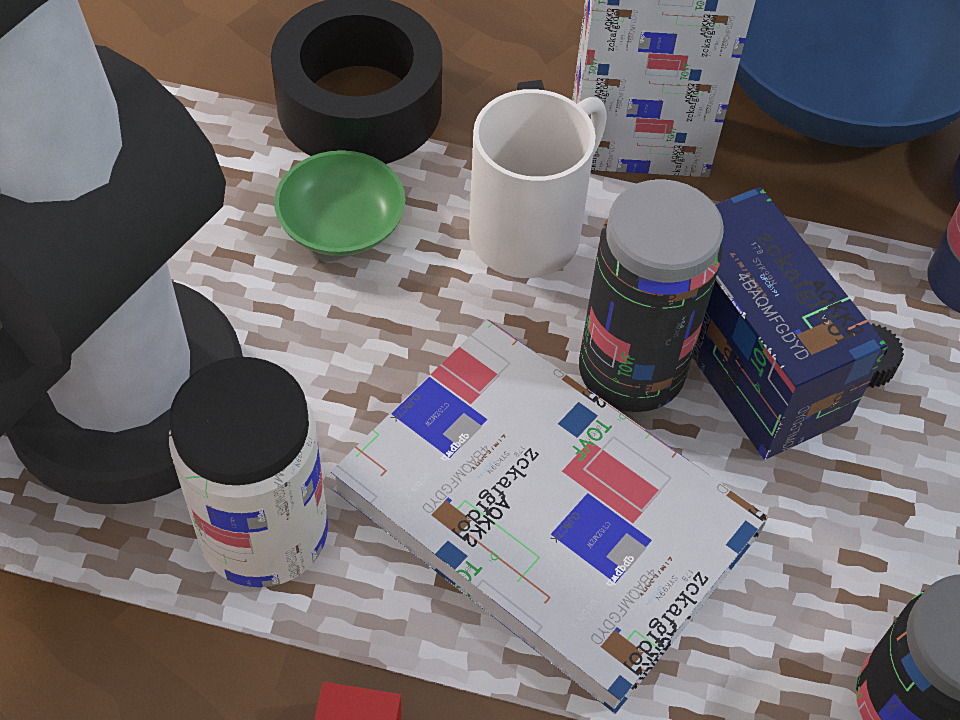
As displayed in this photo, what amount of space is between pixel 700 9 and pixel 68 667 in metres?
0.515

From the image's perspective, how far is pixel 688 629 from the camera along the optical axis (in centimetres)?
75.5

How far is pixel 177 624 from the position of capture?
0.747 m

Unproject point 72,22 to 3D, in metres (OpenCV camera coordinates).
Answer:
(-0.170, -0.141, 0.575)

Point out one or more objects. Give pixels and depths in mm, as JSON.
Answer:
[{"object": "jar", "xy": [250, 470], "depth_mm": 651}]

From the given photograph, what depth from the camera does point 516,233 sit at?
84.5cm

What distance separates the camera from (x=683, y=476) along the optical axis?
2.564 ft

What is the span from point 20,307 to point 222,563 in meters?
0.187

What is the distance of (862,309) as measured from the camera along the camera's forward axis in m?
0.877

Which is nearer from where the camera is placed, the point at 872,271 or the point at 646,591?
the point at 646,591

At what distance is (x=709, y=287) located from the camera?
739mm

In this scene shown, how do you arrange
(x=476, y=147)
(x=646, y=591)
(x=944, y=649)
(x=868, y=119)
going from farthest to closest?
(x=868, y=119) > (x=476, y=147) > (x=646, y=591) > (x=944, y=649)

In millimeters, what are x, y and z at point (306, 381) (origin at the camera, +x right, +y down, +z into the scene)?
(-105, 13, 833)

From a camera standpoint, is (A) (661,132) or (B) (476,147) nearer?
(B) (476,147)

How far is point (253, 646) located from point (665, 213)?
320mm

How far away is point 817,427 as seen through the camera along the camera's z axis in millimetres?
813

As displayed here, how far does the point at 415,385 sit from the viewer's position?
83.4 cm

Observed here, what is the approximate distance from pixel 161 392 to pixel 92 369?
55 mm
